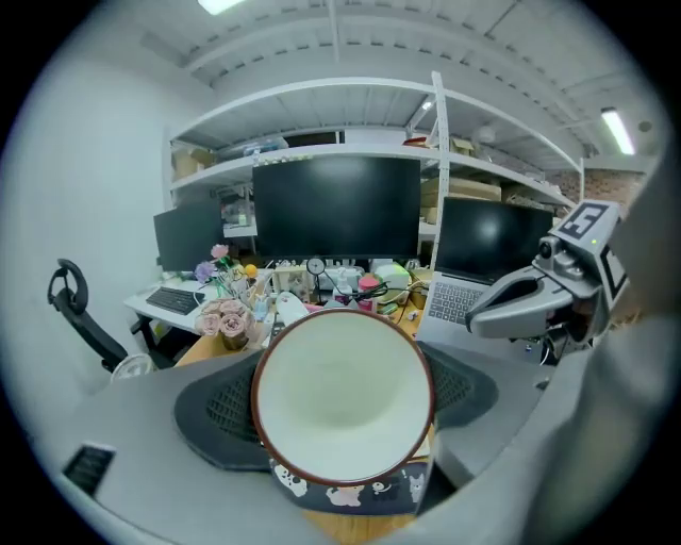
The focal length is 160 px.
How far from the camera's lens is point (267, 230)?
1.842 ft

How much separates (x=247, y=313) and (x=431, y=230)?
90.9cm

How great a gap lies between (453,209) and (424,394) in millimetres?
526

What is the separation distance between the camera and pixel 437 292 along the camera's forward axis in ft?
1.401

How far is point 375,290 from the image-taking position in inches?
19.22

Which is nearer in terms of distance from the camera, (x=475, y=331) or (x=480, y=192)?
(x=475, y=331)

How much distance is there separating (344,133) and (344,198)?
3573 millimetres

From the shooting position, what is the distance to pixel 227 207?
4.418 ft

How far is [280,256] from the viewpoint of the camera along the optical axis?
1.938 feet

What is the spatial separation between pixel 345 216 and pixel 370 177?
16.1cm

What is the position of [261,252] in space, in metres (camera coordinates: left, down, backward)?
(0.316, -0.063, -0.588)

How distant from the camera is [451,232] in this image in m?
0.429

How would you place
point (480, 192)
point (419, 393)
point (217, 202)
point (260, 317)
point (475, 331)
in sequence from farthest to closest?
1. point (480, 192)
2. point (217, 202)
3. point (260, 317)
4. point (475, 331)
5. point (419, 393)

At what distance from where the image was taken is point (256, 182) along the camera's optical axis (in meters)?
0.506

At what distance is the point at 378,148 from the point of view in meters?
0.696

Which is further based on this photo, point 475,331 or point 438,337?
point 438,337

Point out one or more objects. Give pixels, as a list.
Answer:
- white cup (343,392)

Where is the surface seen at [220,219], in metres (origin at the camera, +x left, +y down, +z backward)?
(0.559, -0.226, -0.621)
